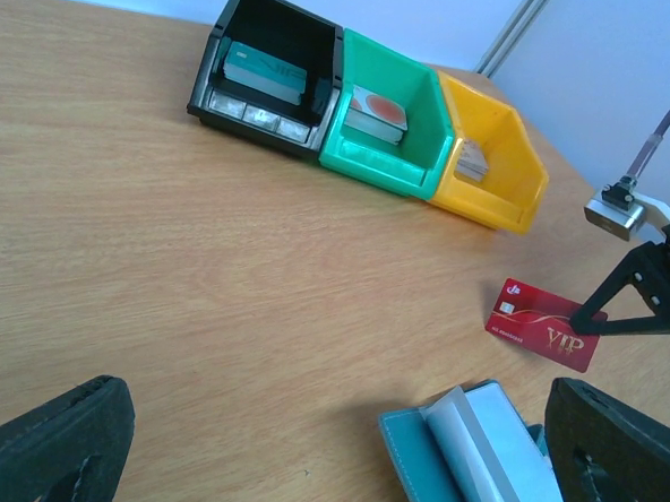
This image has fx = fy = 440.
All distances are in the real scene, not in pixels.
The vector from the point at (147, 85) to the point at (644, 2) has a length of 28.3 inches.
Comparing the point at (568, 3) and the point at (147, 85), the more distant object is the point at (568, 3).
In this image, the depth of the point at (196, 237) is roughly 12.9 inches.
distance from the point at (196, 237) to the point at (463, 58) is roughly 28.0 inches
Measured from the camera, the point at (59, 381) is 9.2 inches away.
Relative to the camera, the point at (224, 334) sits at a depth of 11.4 inches.
